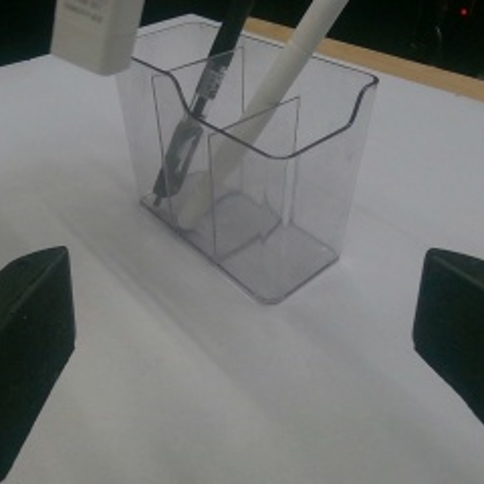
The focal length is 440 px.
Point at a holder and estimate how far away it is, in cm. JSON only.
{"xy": [269, 228], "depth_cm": 19.2}
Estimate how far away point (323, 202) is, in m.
0.202
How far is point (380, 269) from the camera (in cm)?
23.7
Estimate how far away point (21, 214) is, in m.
0.294
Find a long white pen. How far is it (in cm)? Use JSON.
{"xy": [275, 91], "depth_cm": 20.8}
